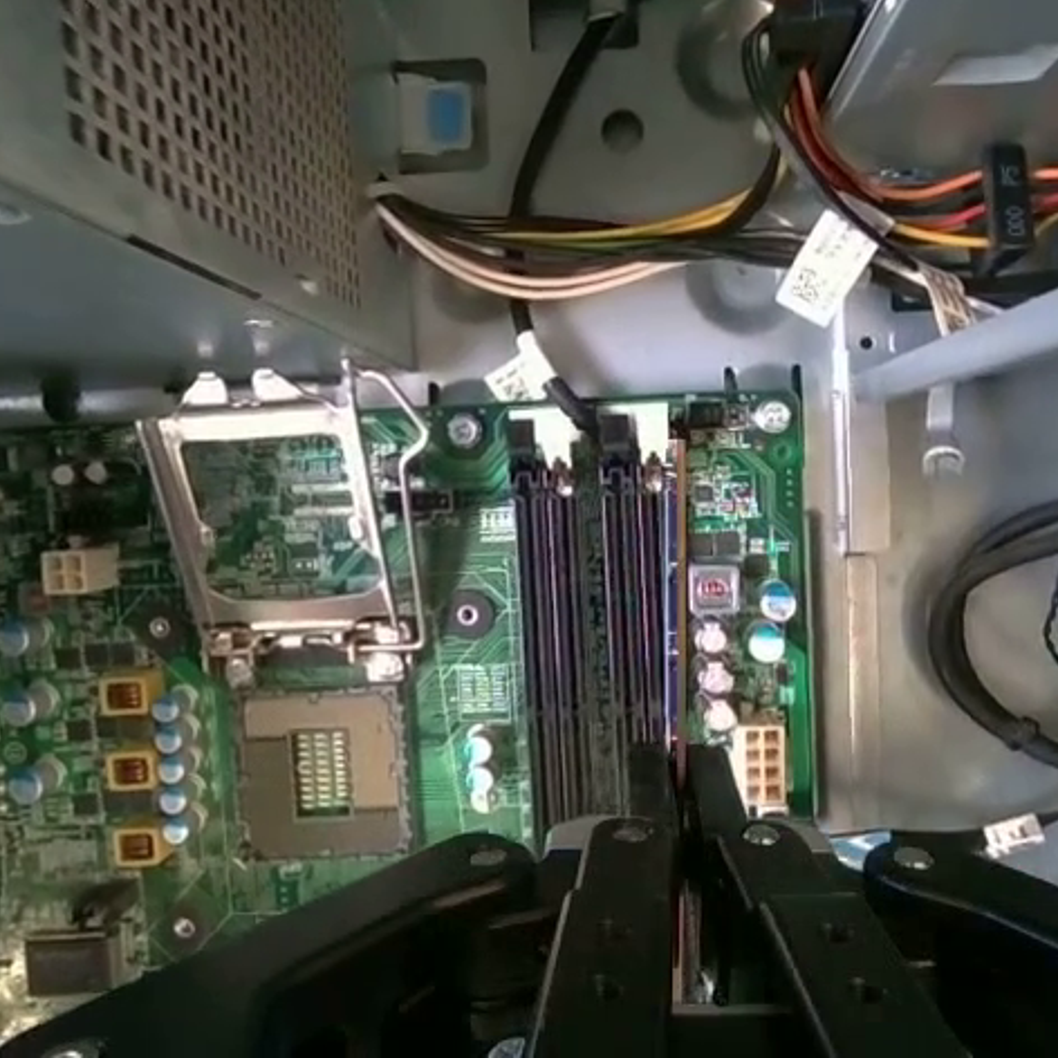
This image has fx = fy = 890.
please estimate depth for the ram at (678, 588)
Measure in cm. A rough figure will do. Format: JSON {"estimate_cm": 20}
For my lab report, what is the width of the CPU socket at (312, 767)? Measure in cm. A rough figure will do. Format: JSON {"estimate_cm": 4}
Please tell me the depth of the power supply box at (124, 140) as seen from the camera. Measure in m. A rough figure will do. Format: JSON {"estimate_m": 0.09}
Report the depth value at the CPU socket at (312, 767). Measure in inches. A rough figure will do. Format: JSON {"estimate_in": 8}
